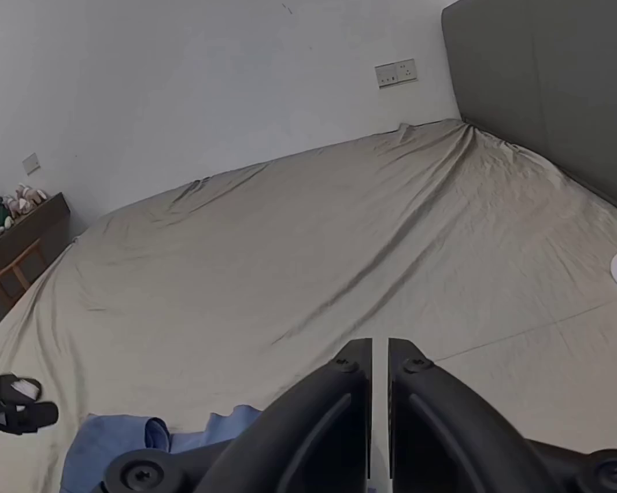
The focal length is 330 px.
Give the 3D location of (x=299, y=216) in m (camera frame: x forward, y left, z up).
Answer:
(0.865, 0.024, 0.078)

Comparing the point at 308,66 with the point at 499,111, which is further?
the point at 308,66

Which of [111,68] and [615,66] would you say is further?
[111,68]

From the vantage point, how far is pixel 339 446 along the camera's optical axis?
0.076m

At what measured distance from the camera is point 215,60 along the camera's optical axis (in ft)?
4.190

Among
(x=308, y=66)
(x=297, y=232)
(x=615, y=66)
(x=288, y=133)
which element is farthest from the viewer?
(x=288, y=133)

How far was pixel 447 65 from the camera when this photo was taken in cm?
118.6

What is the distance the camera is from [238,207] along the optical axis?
107.0cm

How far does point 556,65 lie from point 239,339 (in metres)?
0.814

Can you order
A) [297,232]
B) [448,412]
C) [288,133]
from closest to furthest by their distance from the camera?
[448,412] → [297,232] → [288,133]

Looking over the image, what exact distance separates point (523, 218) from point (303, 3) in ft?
3.971

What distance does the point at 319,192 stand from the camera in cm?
97.6

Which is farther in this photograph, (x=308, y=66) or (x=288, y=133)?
(x=288, y=133)

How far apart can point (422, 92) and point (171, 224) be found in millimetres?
1163

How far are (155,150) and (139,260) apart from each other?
2.603ft

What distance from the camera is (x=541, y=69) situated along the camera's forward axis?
53.3cm

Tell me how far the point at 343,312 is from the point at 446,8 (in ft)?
4.025

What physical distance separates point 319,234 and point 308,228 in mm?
56

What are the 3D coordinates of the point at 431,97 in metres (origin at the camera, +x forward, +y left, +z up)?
(1.272, -0.527, 0.658)

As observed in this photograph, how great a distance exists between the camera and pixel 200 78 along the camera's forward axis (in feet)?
4.339

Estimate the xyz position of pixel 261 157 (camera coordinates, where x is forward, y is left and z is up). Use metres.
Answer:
(1.495, 0.229, 0.406)

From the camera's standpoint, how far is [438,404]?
70 mm

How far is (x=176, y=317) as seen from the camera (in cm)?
64.3
